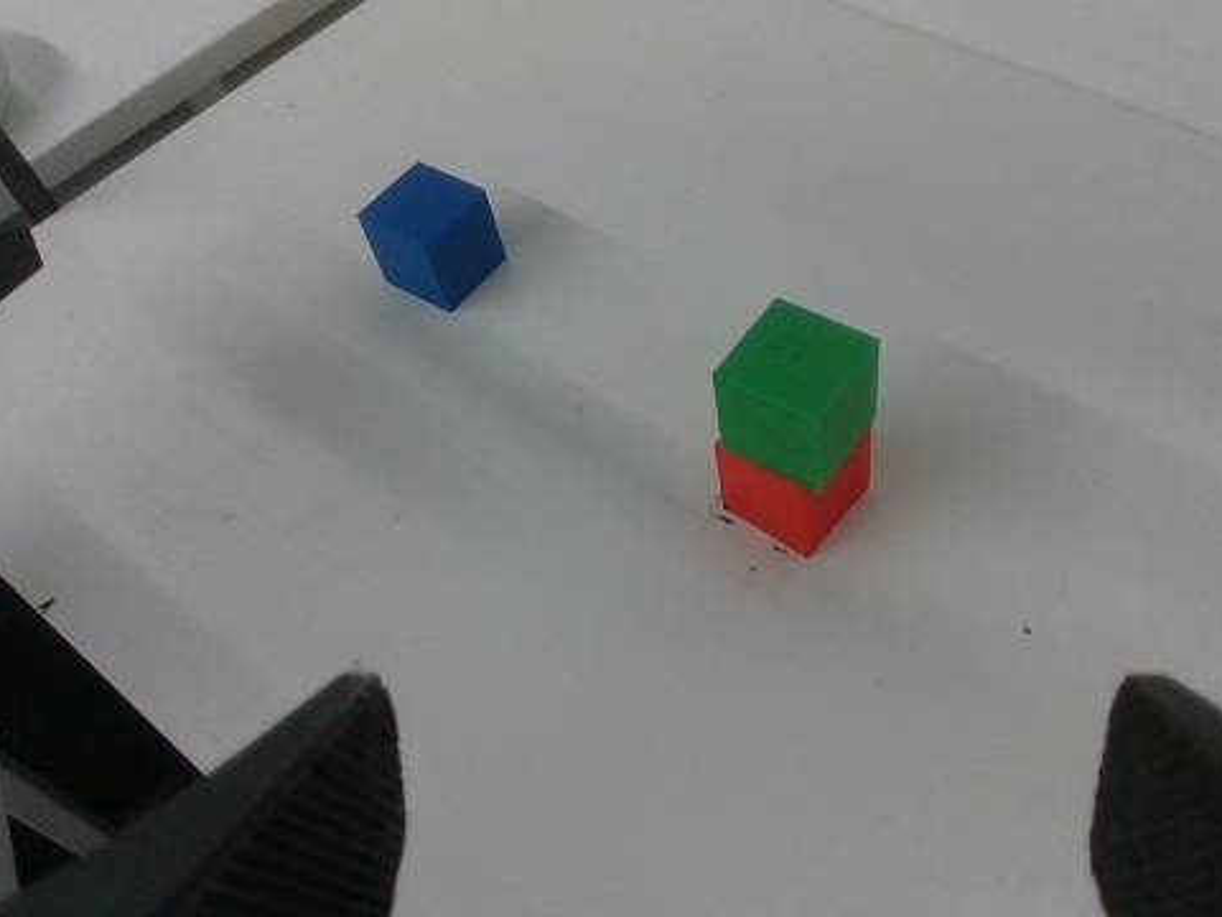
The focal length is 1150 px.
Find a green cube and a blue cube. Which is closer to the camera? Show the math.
Green cube: at (795, 378), depth ≈ 45.3 cm
Blue cube: at (426, 220), depth ≈ 60.1 cm
Compare the depths: 45.3 < 60.1
Closer: green cube
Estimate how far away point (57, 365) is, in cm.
64.3
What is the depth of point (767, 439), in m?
0.471
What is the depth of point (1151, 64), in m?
0.653
